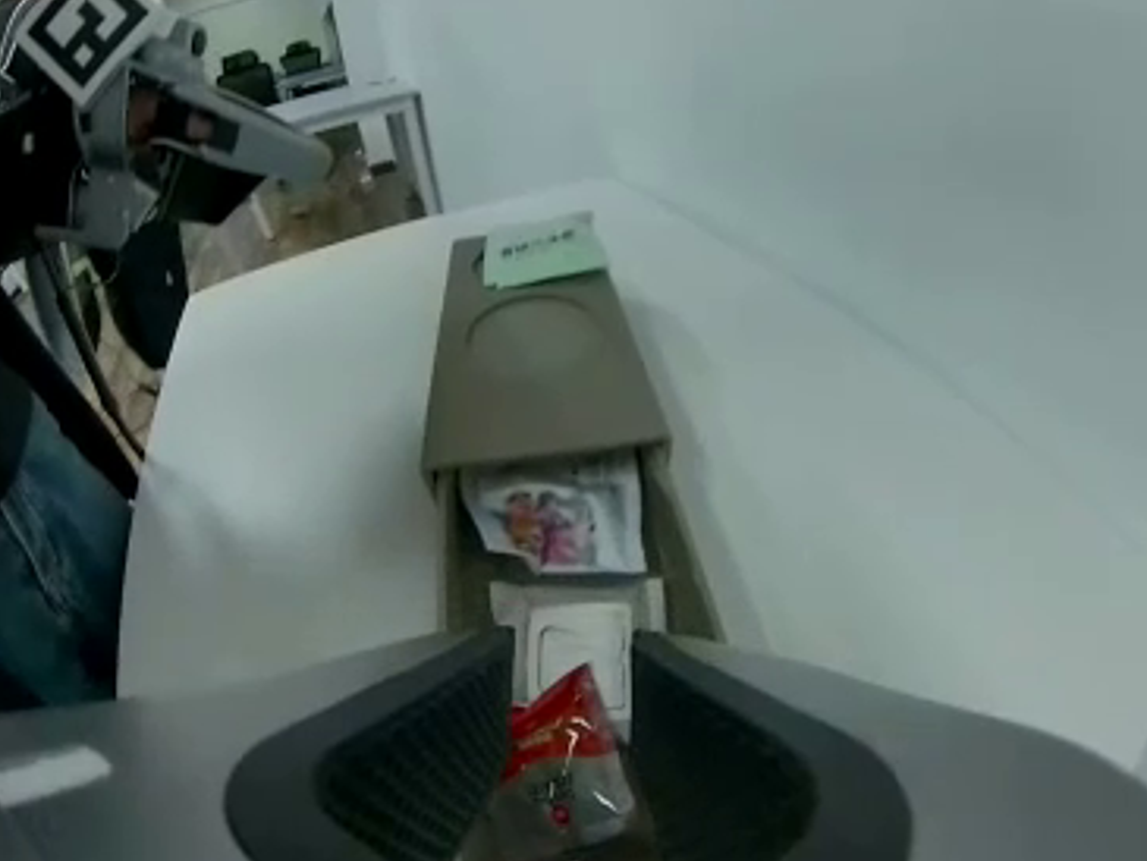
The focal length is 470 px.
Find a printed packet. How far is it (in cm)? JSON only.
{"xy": [557, 520], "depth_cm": 23.2}
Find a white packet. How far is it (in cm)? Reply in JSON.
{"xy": [557, 636], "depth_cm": 19.7}
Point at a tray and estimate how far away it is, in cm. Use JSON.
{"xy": [535, 356], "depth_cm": 26.3}
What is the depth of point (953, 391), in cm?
31.9
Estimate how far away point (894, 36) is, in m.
0.253
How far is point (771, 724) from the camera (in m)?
0.065
